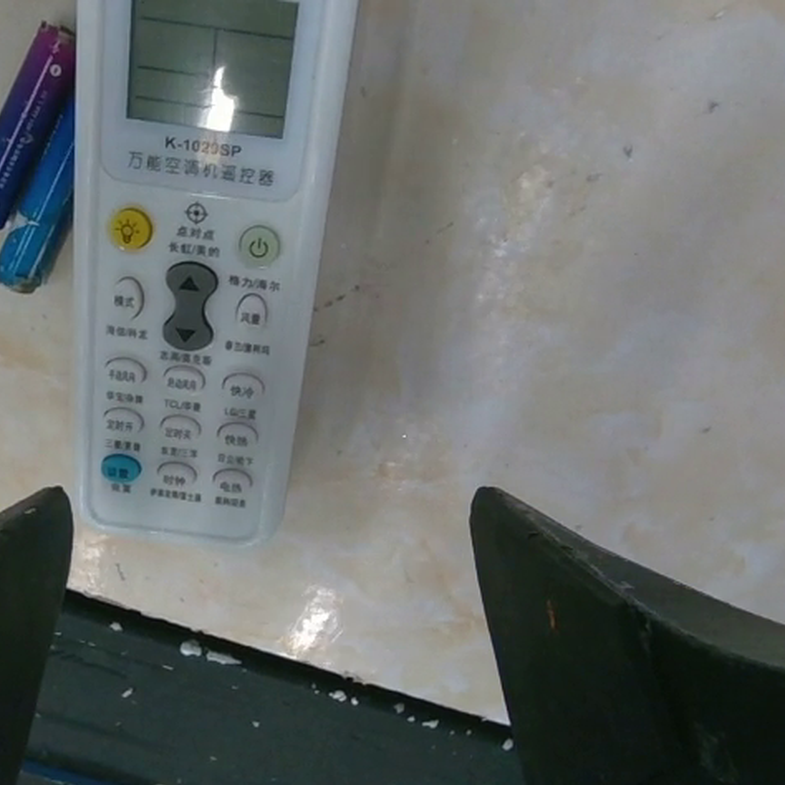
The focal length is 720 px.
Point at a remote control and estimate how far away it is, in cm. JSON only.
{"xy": [209, 75], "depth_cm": 12.7}
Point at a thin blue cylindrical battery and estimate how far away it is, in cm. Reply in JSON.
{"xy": [43, 86], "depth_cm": 14.1}
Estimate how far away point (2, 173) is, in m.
0.148
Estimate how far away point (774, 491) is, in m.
0.182
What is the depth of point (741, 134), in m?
0.150
